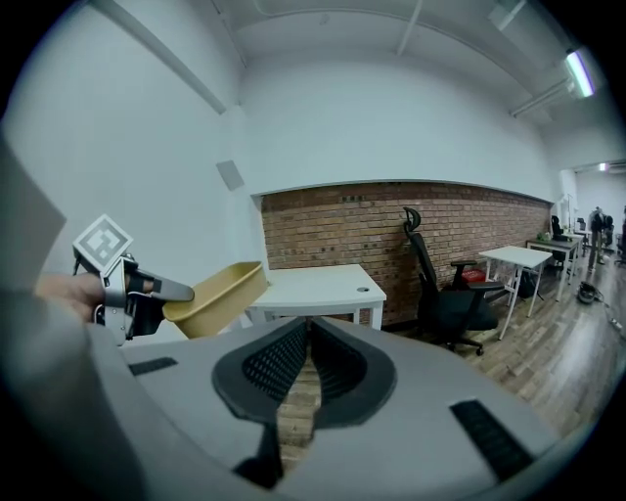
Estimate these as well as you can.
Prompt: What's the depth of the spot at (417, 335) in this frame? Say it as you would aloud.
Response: One hundred eighteen centimetres

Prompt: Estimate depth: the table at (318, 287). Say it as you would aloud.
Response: Eighty-five centimetres

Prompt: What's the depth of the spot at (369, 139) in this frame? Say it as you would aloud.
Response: Ninety-seven centimetres

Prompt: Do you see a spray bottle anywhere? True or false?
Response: False

